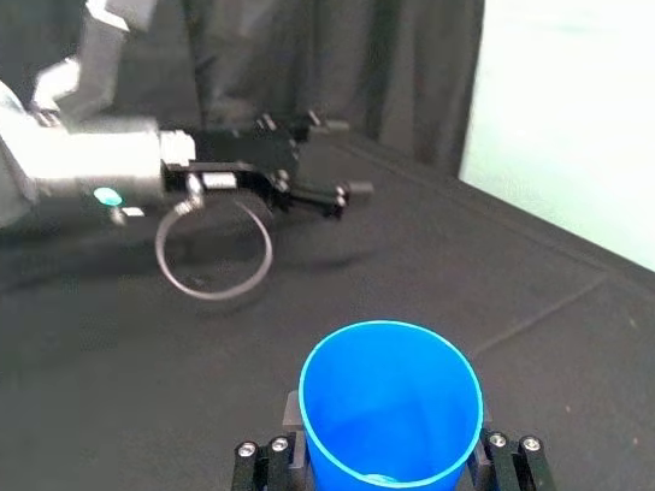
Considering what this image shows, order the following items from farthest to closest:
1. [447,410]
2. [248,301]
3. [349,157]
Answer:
[349,157] > [248,301] > [447,410]

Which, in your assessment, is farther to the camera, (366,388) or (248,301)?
(248,301)

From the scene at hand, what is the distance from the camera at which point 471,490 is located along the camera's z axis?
9.39 inches

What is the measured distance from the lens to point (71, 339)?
34.2 centimetres

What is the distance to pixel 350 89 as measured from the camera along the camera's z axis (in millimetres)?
846

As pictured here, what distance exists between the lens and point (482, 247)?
459 mm

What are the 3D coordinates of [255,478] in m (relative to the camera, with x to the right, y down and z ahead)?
(-0.022, 0.073, 0.147)

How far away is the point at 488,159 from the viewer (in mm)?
909

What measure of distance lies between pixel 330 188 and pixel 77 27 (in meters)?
0.521

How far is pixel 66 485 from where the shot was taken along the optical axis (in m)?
0.246

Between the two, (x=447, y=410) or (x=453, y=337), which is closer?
(x=447, y=410)

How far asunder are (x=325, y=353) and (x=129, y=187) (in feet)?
0.716

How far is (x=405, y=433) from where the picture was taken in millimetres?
186

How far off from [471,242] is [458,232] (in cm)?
2.2

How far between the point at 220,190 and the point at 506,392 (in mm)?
240

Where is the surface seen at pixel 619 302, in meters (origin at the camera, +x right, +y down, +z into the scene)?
(0.245, 0.048, 0.381)

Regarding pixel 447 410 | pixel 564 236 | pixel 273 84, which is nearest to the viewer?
pixel 447 410

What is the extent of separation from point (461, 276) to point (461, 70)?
0.551 metres

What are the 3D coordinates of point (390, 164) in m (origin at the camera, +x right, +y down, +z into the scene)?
(0.087, -0.111, 0.648)

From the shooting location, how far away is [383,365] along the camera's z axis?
179 millimetres

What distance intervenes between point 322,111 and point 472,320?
1.928 feet

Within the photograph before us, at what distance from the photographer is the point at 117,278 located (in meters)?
0.408

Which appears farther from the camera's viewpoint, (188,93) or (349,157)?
(188,93)
